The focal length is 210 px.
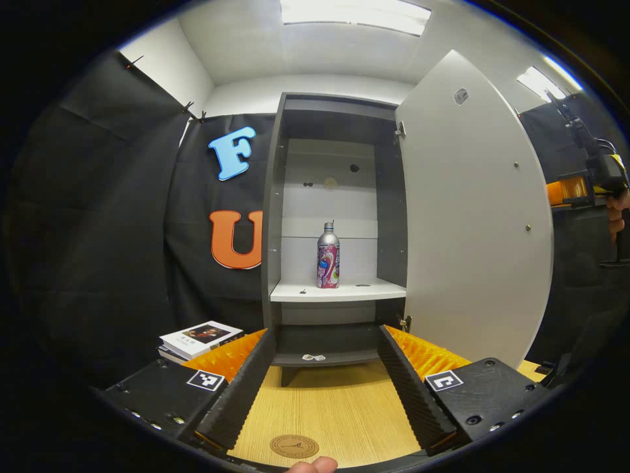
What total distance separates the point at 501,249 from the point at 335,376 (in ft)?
1.954

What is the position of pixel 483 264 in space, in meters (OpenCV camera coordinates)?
(0.255, 0.048, 0.243)

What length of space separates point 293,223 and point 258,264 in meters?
0.292

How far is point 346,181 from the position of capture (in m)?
0.705

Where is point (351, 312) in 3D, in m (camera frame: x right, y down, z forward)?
(0.121, 0.295, 0.668)

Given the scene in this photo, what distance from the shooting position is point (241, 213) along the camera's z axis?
2.840 feet

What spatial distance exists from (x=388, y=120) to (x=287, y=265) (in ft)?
1.986

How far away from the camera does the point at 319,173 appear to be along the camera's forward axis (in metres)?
0.701

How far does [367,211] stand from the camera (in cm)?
70.2

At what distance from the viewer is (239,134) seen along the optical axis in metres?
0.926

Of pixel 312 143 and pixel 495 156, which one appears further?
pixel 312 143

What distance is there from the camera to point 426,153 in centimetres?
38.5

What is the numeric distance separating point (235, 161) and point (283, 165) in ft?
1.394

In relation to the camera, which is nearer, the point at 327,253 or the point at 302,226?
the point at 327,253

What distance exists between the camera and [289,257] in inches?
26.48

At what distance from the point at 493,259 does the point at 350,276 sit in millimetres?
498

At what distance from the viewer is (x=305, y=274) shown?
0.674 metres

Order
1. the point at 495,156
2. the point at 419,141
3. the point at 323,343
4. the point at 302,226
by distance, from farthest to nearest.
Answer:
the point at 302,226 → the point at 323,343 → the point at 419,141 → the point at 495,156

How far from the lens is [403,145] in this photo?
479mm

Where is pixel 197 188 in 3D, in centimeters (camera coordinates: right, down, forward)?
(-55.7, -25.1, 85.4)

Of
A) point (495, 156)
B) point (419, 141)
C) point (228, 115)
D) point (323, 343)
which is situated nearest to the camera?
point (495, 156)

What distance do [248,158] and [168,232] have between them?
1.781 feet

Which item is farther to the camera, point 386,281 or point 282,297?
point 386,281
